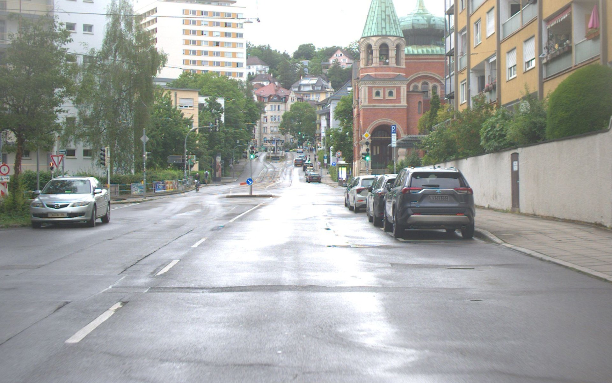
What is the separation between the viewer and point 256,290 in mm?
14241

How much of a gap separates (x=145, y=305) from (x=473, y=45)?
5759 centimetres

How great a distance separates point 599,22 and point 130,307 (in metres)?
31.7

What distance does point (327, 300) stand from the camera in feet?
43.1

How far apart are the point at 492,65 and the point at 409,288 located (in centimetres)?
4910

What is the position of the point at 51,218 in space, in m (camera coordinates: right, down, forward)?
(-6.98, 0.85, 30.21)

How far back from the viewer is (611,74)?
102 ft

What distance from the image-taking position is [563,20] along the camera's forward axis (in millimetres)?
43963

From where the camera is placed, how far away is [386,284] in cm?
1502

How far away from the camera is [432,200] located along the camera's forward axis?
24.7 metres

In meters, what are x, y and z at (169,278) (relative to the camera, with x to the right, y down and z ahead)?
(-1.97, 1.31, 15.94)

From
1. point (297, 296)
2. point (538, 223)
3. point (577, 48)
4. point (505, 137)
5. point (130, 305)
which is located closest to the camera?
point (130, 305)

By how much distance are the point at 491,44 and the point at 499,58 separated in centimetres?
125

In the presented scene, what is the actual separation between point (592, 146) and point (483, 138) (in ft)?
50.7

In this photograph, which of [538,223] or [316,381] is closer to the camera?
[316,381]

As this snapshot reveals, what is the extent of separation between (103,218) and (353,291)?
1785 cm

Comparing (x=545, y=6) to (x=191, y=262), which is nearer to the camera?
(x=191, y=262)

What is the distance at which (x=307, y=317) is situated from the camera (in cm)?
1176

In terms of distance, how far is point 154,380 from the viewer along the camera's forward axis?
8409mm

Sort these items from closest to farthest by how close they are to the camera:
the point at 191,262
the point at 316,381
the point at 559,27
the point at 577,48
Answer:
1. the point at 316,381
2. the point at 191,262
3. the point at 577,48
4. the point at 559,27

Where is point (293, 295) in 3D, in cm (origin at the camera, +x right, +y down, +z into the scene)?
(-14, 135, 1385)

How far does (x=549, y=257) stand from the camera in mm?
20014

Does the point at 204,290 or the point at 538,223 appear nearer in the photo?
the point at 204,290
